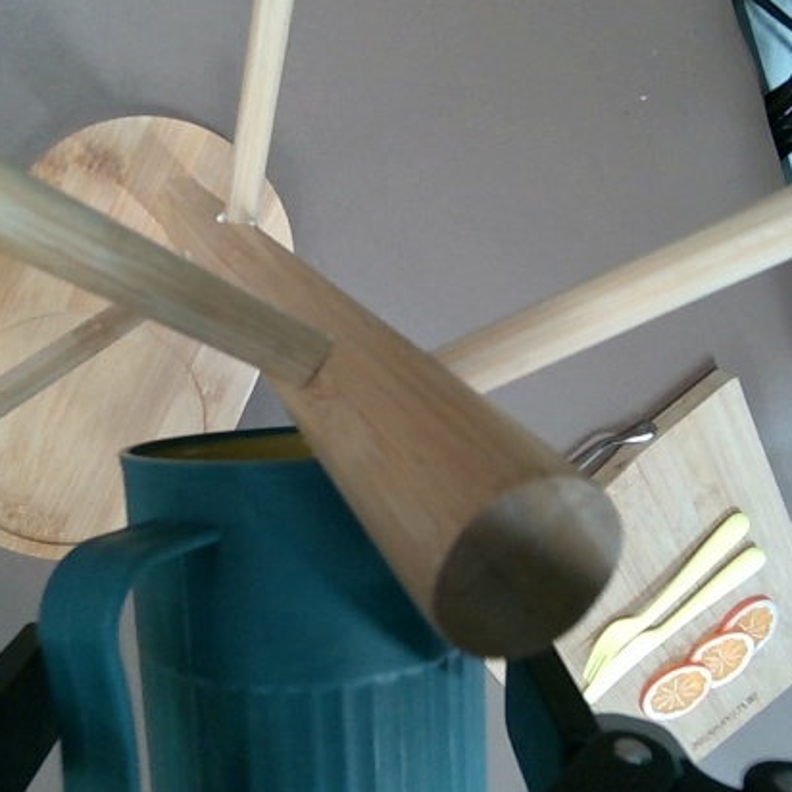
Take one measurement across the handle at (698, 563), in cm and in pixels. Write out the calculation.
Physical size ≈ 9.8 cm
Edge pixels: (646, 616), (746, 516)
Apparent size = √((746 − 646)² + (616 − 516)²) = 141 px
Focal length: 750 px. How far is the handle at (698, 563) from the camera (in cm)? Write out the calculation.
Distance = focal length × physical size ÷ apparent size = 750 × 9.8 ÷ 141 = 52.1 cm
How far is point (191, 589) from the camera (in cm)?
13.6
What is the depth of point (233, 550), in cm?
13.2
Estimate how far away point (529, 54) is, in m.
0.36
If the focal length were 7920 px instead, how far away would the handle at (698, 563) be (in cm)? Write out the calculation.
Distance = focal length × physical size ÷ apparent size = 7920 × 9.8 ÷ 141 = 550.5 cm
